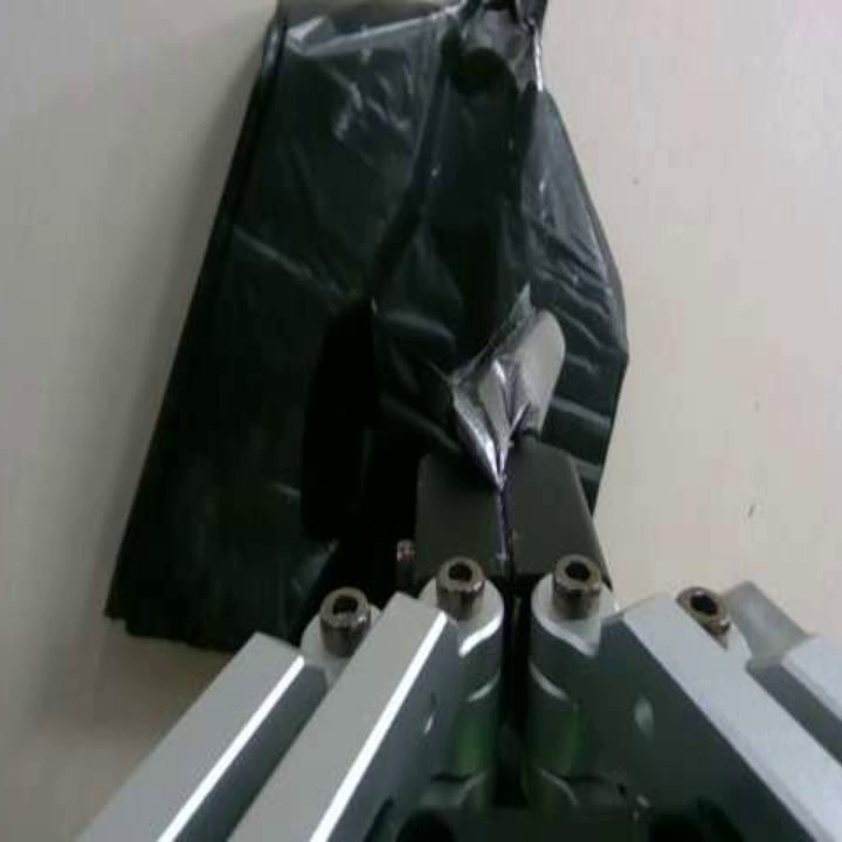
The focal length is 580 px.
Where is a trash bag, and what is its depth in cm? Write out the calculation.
Location: (405, 214)
Edge pixels: (199, 278), (616, 396)
Size in the image = sqrt((616 - 199)^2 + (396 - 278)^2) = 433 px
Real size ≈ 29.8 cm
Depth = focal length * real size / size in the image = 580 * 29.8 / 433 = 39.9 cm
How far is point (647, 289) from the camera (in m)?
0.511
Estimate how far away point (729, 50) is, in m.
0.512
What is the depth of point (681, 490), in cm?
55.9
